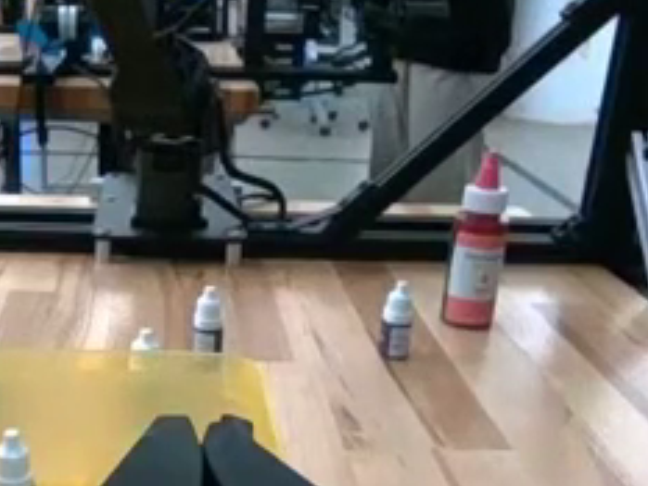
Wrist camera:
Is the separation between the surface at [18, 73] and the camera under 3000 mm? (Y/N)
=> Y
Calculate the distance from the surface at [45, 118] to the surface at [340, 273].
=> 1090 mm
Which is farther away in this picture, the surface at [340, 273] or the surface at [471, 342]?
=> The surface at [340, 273]
